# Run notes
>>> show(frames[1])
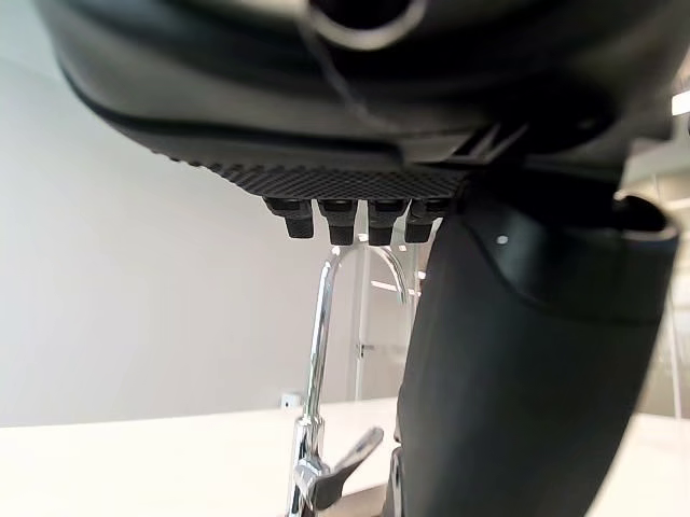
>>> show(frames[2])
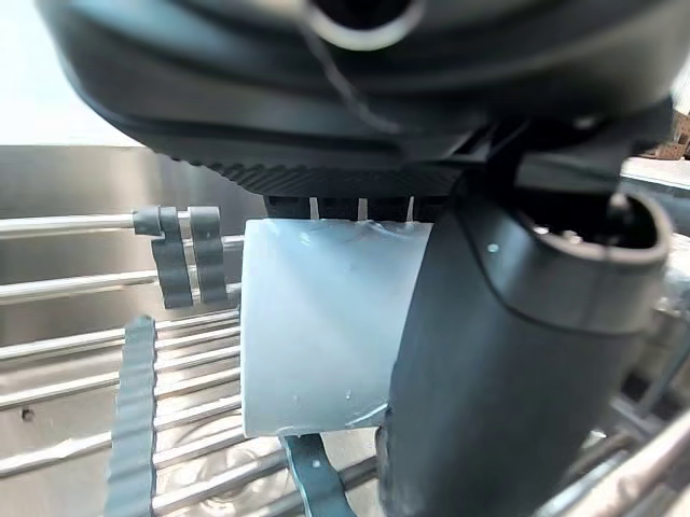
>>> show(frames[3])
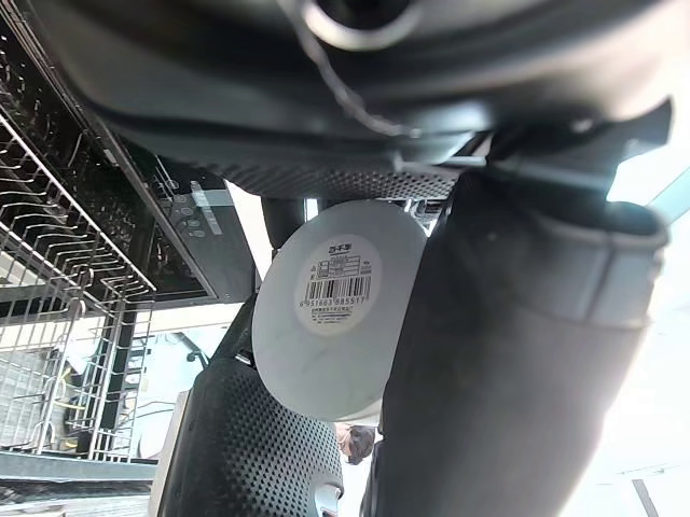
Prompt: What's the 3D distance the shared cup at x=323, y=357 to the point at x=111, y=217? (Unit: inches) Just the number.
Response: 22.7

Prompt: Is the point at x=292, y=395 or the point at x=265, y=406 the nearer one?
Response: point at x=292, y=395

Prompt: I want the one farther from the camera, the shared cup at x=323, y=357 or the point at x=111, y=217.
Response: point at x=111, y=217

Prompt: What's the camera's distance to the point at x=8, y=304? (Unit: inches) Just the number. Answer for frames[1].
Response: 35.9

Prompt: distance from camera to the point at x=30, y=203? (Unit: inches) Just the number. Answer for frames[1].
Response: 37.3

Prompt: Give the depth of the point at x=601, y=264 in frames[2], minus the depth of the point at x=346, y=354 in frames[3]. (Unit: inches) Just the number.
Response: -1.4

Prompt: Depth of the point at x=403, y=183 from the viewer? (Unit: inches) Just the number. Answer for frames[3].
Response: 3.1

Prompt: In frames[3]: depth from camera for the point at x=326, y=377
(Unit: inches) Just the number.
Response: 3.1

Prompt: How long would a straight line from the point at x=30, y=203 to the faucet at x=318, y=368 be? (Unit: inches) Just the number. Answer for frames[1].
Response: 44.4

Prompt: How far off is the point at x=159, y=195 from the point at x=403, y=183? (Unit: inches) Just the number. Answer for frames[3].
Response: 19.5

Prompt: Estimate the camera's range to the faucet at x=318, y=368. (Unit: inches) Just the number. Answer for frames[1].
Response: 15.7

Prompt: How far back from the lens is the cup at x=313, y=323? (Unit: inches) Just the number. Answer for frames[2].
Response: 3.3

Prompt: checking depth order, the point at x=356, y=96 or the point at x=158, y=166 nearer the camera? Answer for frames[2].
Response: point at x=356, y=96

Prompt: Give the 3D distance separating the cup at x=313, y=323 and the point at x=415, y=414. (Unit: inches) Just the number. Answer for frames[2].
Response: 1.3

